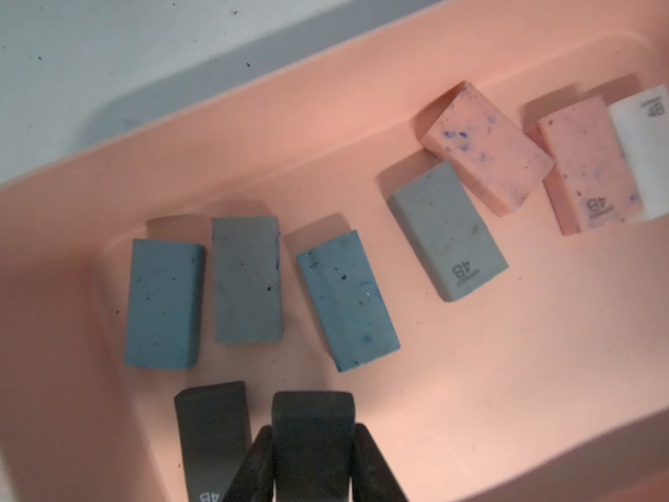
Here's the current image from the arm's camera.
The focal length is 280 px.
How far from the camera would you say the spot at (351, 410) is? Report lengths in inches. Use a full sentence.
The estimated depth of the spot at (351, 410) from the camera is 3.2 inches.
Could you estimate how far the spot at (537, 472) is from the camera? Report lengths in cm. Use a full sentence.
From the lens, the spot at (537, 472) is about 11.4 centimeters away.
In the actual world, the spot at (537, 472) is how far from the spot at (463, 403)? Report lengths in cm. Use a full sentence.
The actual distance between the spot at (537, 472) and the spot at (463, 403) is close to 4.0 centimeters.
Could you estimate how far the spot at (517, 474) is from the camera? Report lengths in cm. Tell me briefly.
The spot at (517, 474) is at a depth of 11.3 centimeters.
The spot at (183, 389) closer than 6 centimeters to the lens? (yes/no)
No
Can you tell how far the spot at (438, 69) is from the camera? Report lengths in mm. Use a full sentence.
Relative to the camera, the spot at (438, 69) sits at a depth of 103 millimeters.
